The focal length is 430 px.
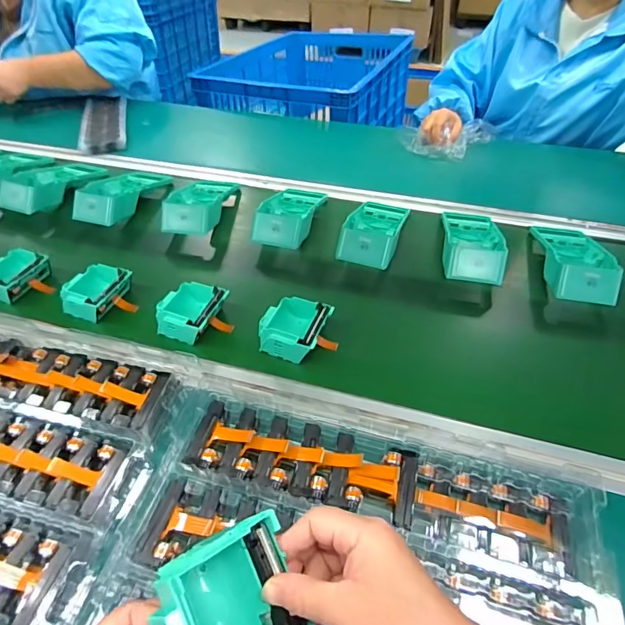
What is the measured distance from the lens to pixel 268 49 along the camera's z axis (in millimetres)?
1532

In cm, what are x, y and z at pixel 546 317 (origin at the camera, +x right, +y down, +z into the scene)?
(32.5, 0.6, 59.5)

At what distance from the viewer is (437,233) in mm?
721

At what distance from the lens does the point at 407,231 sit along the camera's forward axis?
716 mm

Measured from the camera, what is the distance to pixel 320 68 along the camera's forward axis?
1.727m

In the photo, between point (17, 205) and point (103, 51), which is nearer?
point (17, 205)

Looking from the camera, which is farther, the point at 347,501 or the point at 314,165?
the point at 314,165

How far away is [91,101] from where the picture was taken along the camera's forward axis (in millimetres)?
1094

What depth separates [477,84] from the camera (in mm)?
1083

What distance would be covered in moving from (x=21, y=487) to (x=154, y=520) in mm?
133

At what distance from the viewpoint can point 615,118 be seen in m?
0.934

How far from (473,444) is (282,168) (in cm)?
95.3

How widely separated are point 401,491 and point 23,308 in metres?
0.580

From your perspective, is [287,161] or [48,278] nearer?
[48,278]

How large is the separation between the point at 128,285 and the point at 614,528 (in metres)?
0.772

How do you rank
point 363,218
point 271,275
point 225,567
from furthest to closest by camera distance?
1. point 363,218
2. point 271,275
3. point 225,567

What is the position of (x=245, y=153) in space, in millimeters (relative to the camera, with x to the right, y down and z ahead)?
(-184, -434, 1164)

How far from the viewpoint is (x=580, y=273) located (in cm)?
57.4

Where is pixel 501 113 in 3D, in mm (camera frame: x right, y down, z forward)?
(466, -491, 1056)

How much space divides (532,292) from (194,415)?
506 mm

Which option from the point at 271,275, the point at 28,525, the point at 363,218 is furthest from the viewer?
the point at 363,218

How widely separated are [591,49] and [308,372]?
94.5 cm

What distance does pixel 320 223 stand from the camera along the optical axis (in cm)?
75.9
